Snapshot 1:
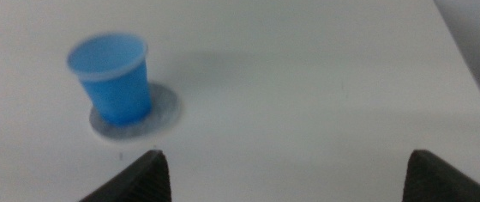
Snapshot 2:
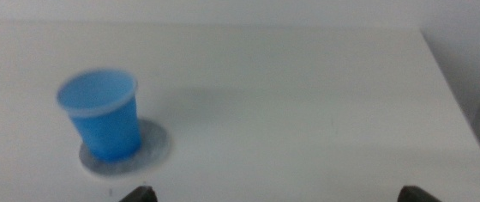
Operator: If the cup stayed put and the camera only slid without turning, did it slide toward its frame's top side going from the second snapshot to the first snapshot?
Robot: no
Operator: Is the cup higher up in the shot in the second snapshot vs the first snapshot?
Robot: no
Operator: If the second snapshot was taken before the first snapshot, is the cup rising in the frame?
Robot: yes
